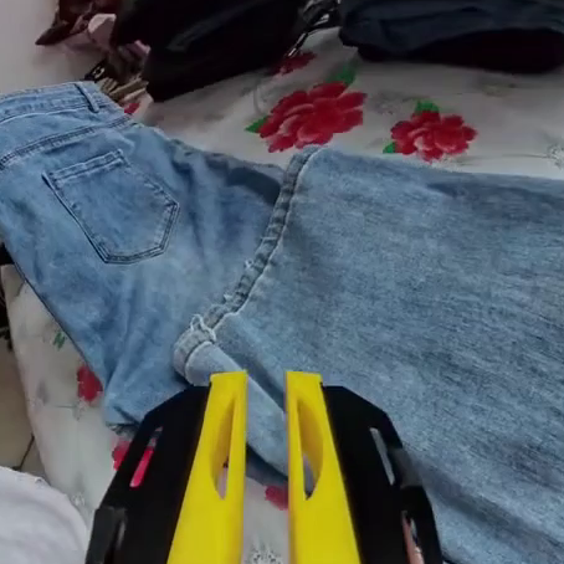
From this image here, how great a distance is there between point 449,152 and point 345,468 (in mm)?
307

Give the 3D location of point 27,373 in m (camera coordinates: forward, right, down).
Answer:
(0.461, -0.417, 0.126)

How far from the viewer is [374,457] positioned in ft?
0.25

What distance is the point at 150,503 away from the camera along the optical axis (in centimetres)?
6.2

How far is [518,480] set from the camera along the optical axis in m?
0.14

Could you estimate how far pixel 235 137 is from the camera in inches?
18.51

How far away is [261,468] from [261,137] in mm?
387

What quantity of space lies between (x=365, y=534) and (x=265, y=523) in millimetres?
185

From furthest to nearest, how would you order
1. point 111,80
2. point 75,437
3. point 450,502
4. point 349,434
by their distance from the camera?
1. point 111,80
2. point 75,437
3. point 450,502
4. point 349,434

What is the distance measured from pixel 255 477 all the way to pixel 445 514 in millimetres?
131

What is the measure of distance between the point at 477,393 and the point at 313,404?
0.14m

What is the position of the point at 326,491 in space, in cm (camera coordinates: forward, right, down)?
(6.7, 1.1, 4.6)

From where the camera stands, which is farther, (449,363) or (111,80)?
(111,80)

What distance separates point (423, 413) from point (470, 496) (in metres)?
0.06

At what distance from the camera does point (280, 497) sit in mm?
205

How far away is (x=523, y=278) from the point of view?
19.7cm

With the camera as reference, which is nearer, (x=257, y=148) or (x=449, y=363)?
(x=449, y=363)

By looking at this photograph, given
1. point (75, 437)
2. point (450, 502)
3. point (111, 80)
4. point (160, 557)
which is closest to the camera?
point (160, 557)

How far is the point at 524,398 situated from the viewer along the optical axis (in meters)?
0.17

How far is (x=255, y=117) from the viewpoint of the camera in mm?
474

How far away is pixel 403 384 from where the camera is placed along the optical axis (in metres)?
0.20

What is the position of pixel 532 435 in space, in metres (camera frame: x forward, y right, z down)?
(0.152, 0.142, 0.073)

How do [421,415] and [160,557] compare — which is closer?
[160,557]
